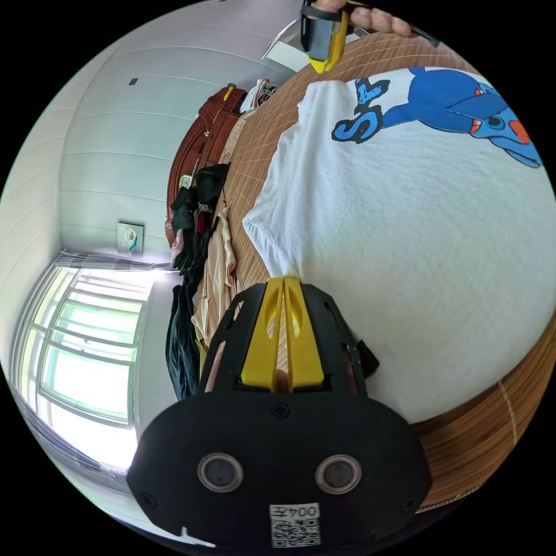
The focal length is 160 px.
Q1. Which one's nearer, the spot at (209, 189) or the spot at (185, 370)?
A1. The spot at (185, 370)

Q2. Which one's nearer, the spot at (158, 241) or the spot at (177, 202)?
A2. The spot at (177, 202)

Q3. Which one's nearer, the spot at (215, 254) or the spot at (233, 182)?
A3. The spot at (215, 254)

